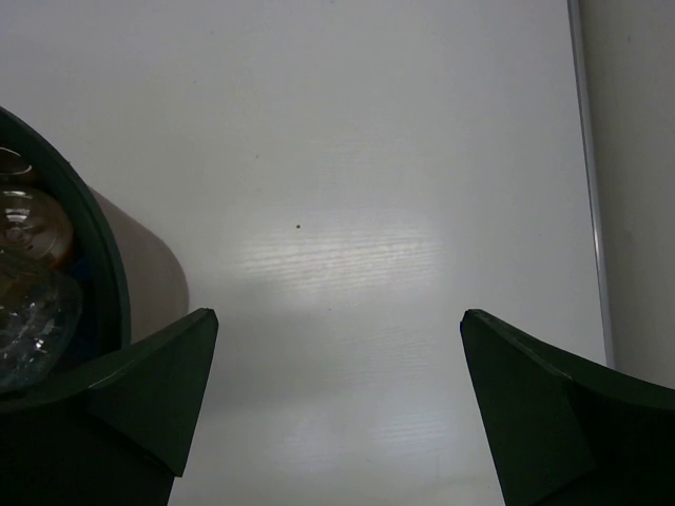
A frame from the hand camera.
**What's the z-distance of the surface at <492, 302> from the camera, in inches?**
17.5

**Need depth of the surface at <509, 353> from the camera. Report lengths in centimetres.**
10.8

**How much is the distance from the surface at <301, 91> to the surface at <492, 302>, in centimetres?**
29.6

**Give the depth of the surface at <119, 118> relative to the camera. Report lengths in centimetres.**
37.8

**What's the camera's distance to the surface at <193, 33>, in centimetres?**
39.6

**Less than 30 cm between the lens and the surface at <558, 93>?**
No

